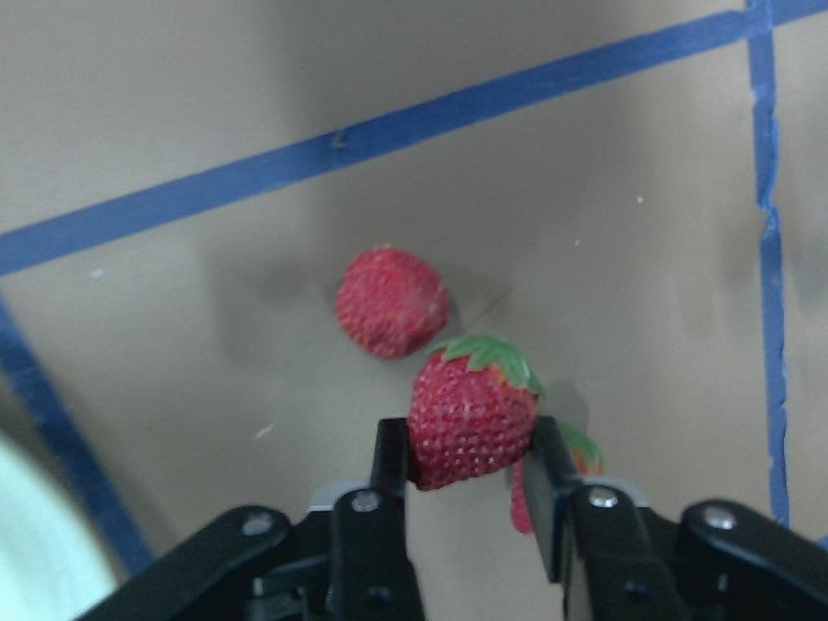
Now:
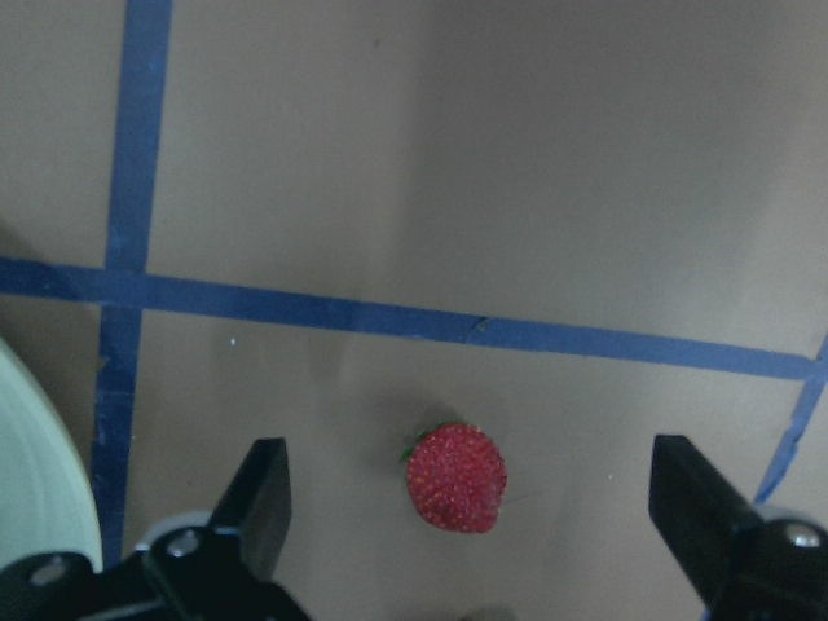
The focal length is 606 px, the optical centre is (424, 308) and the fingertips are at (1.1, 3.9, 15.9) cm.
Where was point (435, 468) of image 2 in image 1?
[354, 299]
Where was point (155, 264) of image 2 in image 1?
out of view
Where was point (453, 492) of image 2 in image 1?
[377, 311]
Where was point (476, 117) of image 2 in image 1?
out of view
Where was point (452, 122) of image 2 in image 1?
out of view
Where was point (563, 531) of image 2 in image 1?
[546, 317]
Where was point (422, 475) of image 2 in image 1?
[347, 312]
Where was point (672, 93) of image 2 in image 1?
out of view
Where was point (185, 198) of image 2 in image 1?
out of view
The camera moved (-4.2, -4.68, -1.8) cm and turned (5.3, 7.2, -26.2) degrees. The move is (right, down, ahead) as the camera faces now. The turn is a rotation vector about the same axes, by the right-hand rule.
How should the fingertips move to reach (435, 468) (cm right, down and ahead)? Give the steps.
In image 1: (354, 299)
Lens distortion: small
Corrected for the turn = (354, 299) rotated by (-5.3, -7.2, 26.2) degrees = (277, 306)
Disparity in y = 306 − 468 = -162 px
Pixels from centre = 306 − 308 = -2 px
Depth = (focal length × move down − pixels from centre × move ahead) ÷ disparity = (606 × (-4.68) − (-2) × (-1.8)) ÷ (-162) = (-2836.08 − 3.6) ÷ (-162) = -2839.68 ÷ (-162) = 17.5 cm
Right of the camera = (x − centre x) × depth ÷ focal length = (435 − 424) × 17.5 ÷ 606 = 0.3 cm
Down from the camera = (y − centre y) × depth ÷ focal length = (468 − 308) × 17.5 ÷ 606 = 4.6 cm
Offset = (right, down, depth) − fingertips = (0.3, 4.6, 17.5) − (1.1, 3.9, 15.9) = (-0.8, 0.7, 1.6) cm
If I closed now, would that point be between the fingertips? maybe
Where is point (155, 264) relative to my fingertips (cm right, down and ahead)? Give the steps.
In image 1: out of view, so can't triangulate
Depth by eye ≈ 15.8 cm
Right of the camera = (x − centre x) × depth ÷ focal length = (155 − 424) × 15.8 ÷ 606 = -7.0 cm
Down from the camera = (y − centre y) × depth ÷ focal length = (264 − 308) × 15.8 ÷ 606 = -1.1 cm
Offset = (right, down, depth) − fingertips = (-7.0, -1.1, 15.8) − (1.1, 3.9, 15.9) = (-8.1, -5.0, -0.1) cm
If I closed now, would that point be between the fingertips? no
